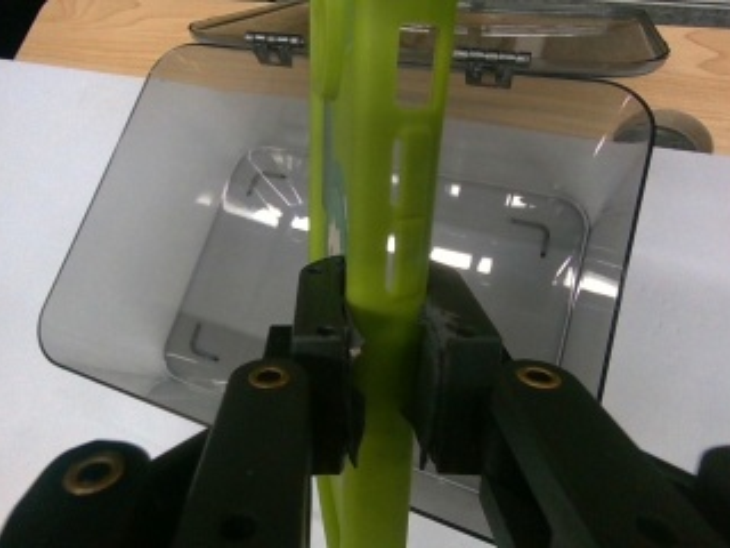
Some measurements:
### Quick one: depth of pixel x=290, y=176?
Approx. 32.5 cm.

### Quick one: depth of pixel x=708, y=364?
Approx. 24.9 cm.

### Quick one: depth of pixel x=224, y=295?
Approx. 30.9 cm.

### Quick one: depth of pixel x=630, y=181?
Approx. 19.8 cm.

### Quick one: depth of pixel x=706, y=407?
Approx. 24.4 cm.

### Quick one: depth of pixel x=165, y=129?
Approx. 26.3 cm.

